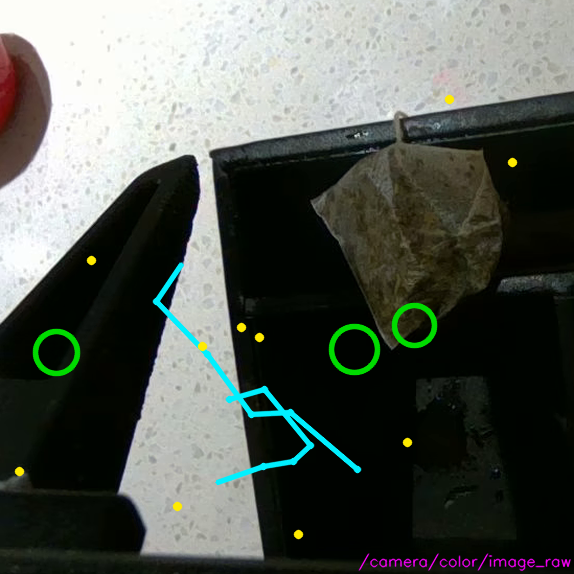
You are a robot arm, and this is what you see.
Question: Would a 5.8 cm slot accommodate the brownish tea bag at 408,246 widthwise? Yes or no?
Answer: yes

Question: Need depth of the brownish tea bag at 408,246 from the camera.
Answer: It's about 14.0 cm away.

